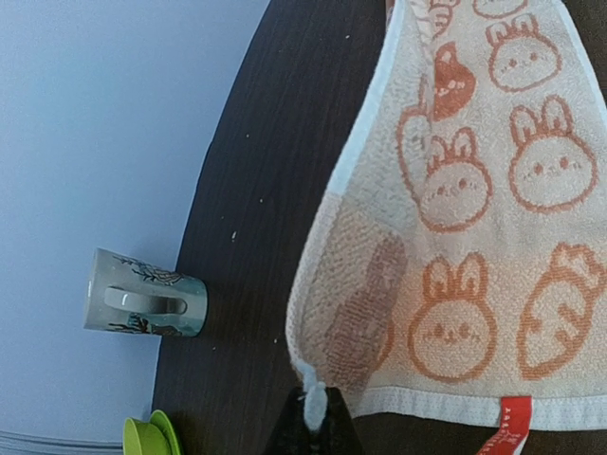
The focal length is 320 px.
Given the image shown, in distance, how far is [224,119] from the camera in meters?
0.487

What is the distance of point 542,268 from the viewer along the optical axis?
122mm

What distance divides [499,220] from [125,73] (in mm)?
521

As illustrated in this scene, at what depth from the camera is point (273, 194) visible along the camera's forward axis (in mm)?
311

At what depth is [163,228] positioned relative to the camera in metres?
0.461

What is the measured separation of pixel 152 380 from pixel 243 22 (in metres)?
0.675

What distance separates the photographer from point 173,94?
1.477 ft

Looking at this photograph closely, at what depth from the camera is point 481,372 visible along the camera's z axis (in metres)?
0.129

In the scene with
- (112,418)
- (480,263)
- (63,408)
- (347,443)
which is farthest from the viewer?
(112,418)

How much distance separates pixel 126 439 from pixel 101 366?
0.121 m

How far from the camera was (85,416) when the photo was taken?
372mm

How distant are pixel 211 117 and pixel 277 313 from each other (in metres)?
0.387

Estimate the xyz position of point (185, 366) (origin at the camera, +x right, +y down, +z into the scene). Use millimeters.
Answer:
(-164, 168, 368)

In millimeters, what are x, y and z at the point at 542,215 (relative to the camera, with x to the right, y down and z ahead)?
(111, -10, 126)

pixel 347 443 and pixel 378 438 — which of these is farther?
pixel 378 438

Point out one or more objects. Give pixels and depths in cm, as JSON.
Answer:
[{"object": "towel", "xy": [474, 190], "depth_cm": 15.6}, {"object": "mug", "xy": [143, 305], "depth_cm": 25.5}]

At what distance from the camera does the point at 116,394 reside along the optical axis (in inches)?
16.12

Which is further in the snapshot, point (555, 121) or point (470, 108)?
point (470, 108)
